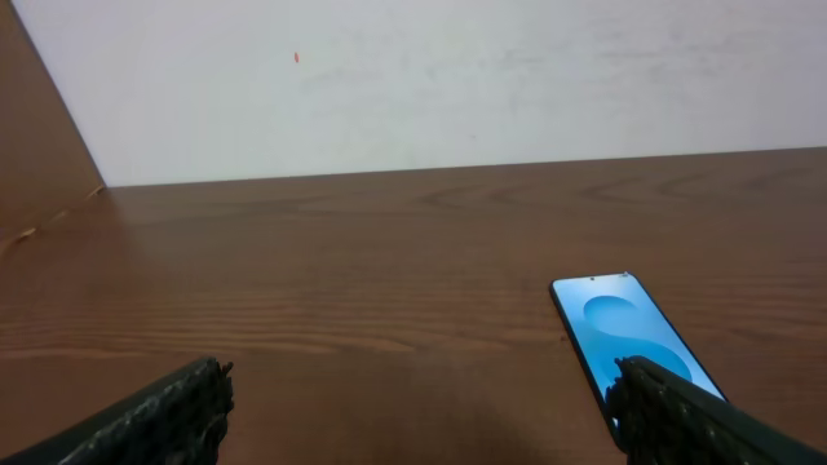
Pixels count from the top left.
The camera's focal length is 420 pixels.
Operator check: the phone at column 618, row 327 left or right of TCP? right
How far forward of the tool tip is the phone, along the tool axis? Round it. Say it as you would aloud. eighteen centimetres
